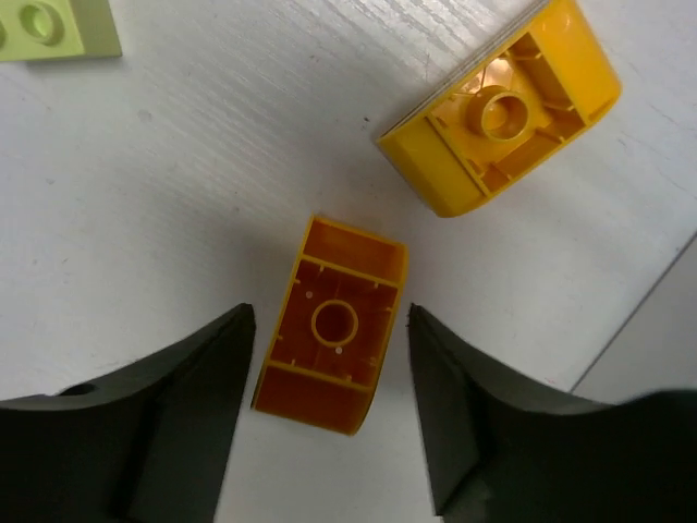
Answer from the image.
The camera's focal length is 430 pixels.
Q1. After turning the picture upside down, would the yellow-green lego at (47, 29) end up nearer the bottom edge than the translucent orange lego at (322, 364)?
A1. yes

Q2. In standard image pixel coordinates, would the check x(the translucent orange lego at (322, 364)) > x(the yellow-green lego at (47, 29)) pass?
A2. yes

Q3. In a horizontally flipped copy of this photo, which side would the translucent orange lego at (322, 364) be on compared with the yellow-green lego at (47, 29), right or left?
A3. left

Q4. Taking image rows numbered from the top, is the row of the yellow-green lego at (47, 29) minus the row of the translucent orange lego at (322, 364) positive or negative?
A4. negative

